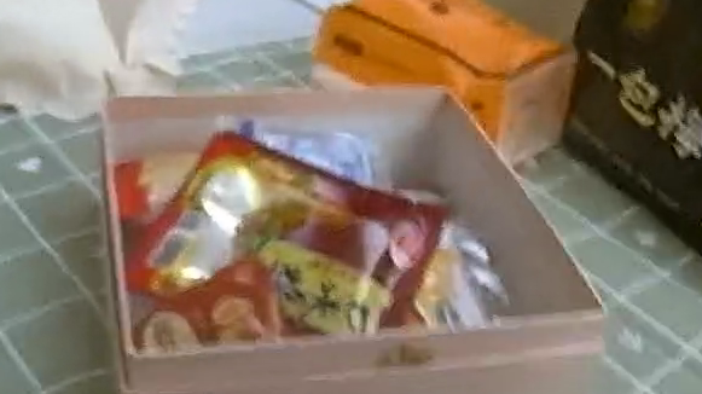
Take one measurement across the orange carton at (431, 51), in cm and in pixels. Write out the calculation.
Real size ≈ 17.0 cm
Endpoints: (331, 8), (567, 111)
Size in pixels = √((567 - 331)² + (111 - 8)²) = 257 px
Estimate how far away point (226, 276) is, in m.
0.39
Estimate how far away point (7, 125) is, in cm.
56.9
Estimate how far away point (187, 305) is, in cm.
39.0
